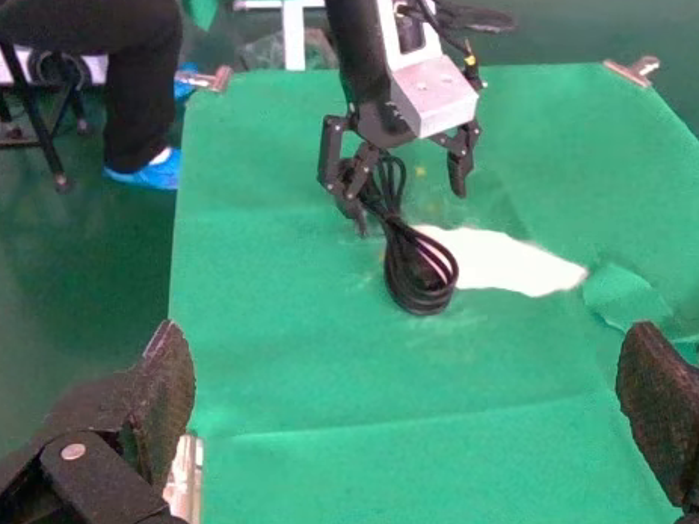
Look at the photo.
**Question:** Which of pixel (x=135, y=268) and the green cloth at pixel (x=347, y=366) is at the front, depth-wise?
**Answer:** green cloth at pixel (x=347, y=366)

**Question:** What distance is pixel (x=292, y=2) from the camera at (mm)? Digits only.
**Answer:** 1639

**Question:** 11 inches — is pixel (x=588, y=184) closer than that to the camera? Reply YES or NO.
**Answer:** NO

